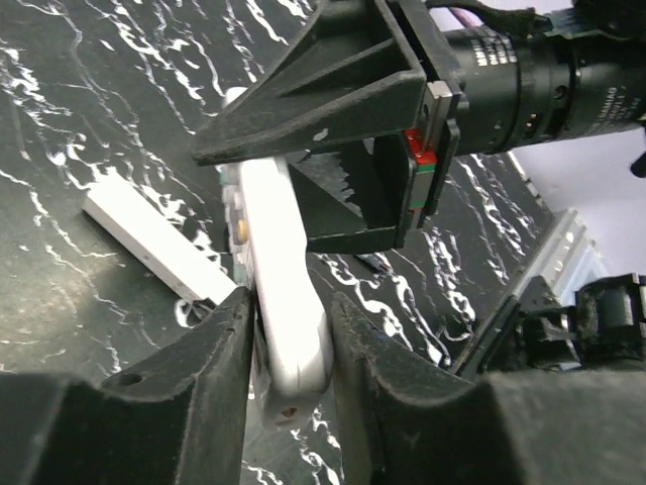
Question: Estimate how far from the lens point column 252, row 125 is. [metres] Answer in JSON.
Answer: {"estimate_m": 0.151}

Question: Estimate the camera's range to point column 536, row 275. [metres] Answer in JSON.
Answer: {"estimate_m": 0.596}

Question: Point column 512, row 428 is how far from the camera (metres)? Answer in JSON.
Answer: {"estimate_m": 0.037}

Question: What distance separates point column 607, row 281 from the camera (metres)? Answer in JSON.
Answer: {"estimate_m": 0.449}

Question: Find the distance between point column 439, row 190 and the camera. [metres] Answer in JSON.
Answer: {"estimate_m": 0.189}

